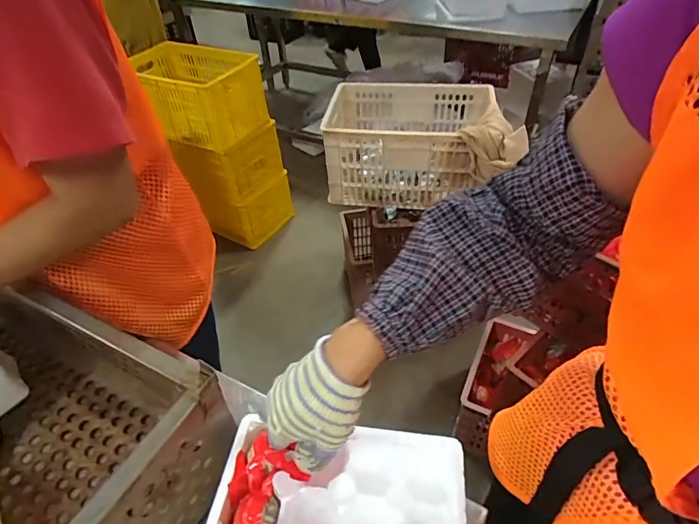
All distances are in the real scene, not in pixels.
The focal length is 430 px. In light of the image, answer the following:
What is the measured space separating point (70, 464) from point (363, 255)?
142.9 cm

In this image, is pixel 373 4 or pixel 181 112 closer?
pixel 181 112

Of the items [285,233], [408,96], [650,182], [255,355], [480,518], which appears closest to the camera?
[650,182]

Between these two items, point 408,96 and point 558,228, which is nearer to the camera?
point 558,228

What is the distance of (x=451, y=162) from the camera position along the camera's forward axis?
3.876ft

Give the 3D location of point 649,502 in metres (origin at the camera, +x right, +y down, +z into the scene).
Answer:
(0.203, 0.163, 0.292)

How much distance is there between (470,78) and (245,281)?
185.5 centimetres

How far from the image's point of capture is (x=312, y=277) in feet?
6.149

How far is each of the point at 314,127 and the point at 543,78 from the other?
1374mm

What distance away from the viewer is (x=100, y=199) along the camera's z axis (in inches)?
17.99

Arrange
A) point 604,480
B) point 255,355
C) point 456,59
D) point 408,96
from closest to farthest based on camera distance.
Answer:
point 604,480, point 408,96, point 255,355, point 456,59

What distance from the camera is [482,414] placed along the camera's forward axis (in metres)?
1.133

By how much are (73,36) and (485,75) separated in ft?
8.190

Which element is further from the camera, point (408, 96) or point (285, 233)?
point (285, 233)

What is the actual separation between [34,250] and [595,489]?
1.947 ft

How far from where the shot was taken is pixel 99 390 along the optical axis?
595 millimetres

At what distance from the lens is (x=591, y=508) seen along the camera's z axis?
1.137ft

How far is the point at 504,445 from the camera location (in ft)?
1.584

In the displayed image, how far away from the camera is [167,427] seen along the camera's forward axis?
38.6 centimetres

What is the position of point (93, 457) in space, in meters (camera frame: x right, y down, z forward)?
(-0.316, 0.242, 0.536)

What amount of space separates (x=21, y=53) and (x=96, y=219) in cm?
17.8

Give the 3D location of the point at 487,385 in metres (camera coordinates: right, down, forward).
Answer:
(0.373, 0.334, 1.174)

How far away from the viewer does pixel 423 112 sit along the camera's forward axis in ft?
4.562
